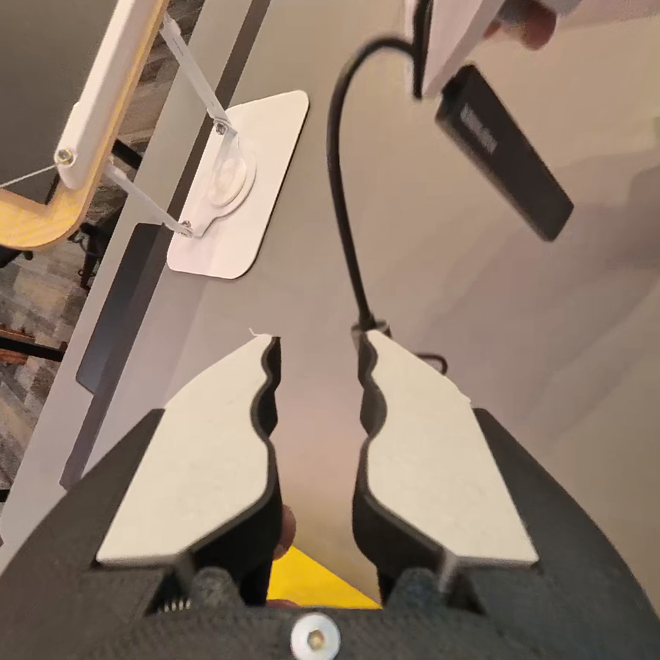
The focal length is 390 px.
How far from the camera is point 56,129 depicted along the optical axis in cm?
31.6

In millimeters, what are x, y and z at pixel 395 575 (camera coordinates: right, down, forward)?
(12, 46, 69)

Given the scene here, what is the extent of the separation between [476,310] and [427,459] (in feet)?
0.739

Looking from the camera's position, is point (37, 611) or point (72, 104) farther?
point (72, 104)

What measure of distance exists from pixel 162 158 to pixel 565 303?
594 millimetres

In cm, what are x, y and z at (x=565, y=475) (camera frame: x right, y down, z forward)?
(13.6, 8.6, 22.2)

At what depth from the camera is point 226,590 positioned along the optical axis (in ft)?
0.174

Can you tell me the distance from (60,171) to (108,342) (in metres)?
0.300

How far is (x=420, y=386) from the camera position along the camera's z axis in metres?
0.099

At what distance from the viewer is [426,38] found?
141 mm

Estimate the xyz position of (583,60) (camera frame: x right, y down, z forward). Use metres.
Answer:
(0.177, -0.185, 0.301)

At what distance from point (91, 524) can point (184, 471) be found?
17mm

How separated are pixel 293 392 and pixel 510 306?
0.187 m

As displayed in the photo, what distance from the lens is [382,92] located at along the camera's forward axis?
401mm

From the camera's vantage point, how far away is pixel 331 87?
44.6cm

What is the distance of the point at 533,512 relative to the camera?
0.067 meters

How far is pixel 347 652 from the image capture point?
0.044 meters

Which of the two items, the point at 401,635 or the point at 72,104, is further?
the point at 72,104

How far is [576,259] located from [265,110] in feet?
1.293

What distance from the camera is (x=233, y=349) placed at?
0.405 m
